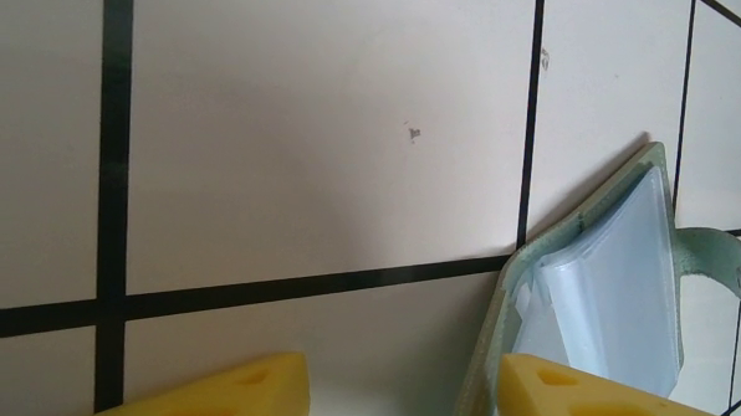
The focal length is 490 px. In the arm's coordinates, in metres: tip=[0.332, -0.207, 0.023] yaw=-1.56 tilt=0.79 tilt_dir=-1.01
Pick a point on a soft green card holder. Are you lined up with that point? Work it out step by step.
Soft green card holder: pixel (609, 268)
Spot straight below the gripper: (359, 353)
Error right in the image ≈ 0.096 m
Error up in the image ≈ 0.005 m
Image right, in the arm's axes = (cos(yaw), sin(yaw)) = (cos(-1.56), sin(-1.56)) = (0.011, -1.000)
Image up, in the arm's axes = (-sin(yaw), cos(yaw)) = (1.000, 0.011)
Move = error right × image right + error up × image up = 0.096 × (0.011, -1.000) + 0.005 × (1.000, 0.011) = (0.006, -0.096) m
Goal = tip + move = (0.332, -0.207) + (0.006, -0.096) = (0.338, -0.303) m
Length of the move = √(0.006² + (-0.096)²) = 0.096 m
Lined up (within 0.02 m)? 0.096 ≥ 0.02, so no
